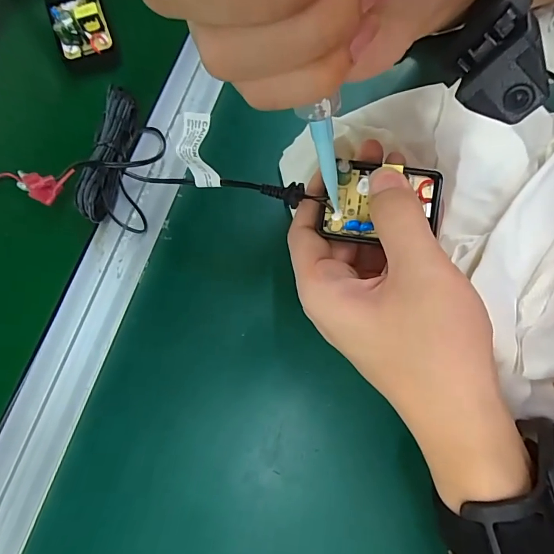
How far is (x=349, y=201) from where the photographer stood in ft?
0.68

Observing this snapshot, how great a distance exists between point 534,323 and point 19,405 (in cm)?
29.9

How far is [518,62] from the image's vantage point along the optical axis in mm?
156

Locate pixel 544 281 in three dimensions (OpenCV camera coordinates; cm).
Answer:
(14.4, 0.2, 21.5)

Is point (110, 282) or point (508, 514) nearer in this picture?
point (508, 514)

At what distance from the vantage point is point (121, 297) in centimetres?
25.7

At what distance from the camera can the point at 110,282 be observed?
0.26m

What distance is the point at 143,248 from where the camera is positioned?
26.8cm

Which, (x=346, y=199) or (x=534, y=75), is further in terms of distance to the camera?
(x=346, y=199)

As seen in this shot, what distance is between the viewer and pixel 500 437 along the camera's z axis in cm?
15.5

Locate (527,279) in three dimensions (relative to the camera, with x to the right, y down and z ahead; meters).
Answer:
(0.135, 0.002, 0.216)

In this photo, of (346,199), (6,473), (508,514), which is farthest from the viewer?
(6,473)

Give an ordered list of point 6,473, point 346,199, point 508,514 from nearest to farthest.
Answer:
point 508,514, point 346,199, point 6,473

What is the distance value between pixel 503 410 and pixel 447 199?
144 mm

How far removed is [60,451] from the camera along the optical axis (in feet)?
0.77

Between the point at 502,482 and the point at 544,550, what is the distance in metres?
0.03

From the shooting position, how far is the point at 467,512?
15.6 cm

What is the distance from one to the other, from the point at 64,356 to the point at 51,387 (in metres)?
0.02

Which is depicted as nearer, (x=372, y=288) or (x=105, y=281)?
(x=372, y=288)

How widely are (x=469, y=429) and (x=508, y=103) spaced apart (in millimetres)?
134

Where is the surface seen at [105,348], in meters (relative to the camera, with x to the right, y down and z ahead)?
(-0.109, 0.046, 0.254)

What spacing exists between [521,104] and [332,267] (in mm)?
103

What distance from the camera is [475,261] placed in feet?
0.70
